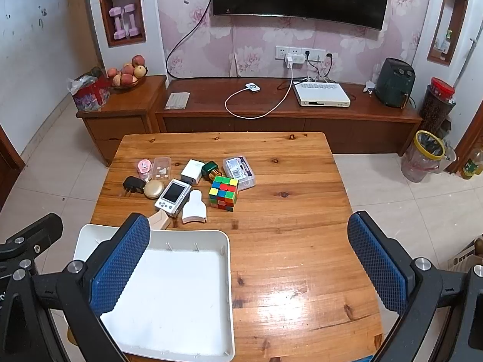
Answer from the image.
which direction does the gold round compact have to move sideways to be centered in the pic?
right
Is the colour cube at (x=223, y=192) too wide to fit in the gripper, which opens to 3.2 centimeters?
yep
